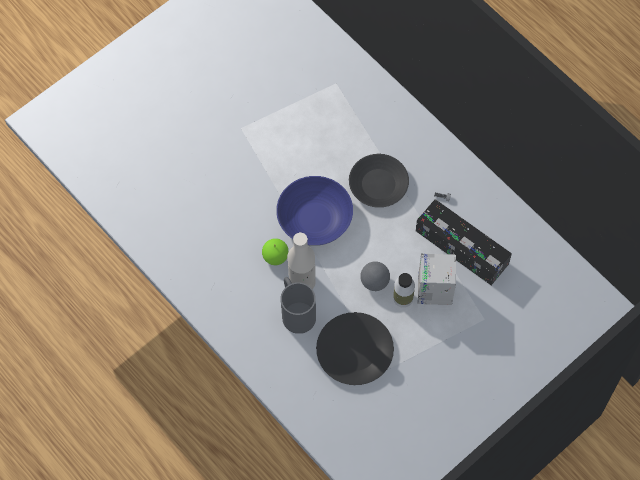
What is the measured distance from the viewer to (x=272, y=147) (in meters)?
3.508

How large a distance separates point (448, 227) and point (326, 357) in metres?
0.404

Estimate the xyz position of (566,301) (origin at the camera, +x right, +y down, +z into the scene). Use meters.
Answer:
(0.554, 0.138, 3.339)

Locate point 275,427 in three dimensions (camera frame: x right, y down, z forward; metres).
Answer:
(-0.119, 0.500, 3.969)

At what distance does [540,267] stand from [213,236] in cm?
74.9

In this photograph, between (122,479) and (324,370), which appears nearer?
(324,370)

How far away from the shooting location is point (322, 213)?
11.257ft

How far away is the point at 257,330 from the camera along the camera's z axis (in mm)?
3318

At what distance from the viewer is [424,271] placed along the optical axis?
3237mm

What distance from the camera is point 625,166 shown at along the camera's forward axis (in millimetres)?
3242

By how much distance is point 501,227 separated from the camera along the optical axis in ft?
11.210

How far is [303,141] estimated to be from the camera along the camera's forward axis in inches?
138.36

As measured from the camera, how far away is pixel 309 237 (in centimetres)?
340.2

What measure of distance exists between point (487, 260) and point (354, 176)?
37.9cm

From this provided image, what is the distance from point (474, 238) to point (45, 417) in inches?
53.19

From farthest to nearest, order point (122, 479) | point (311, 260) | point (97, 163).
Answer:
1. point (122, 479)
2. point (97, 163)
3. point (311, 260)

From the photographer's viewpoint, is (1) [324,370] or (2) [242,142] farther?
(2) [242,142]
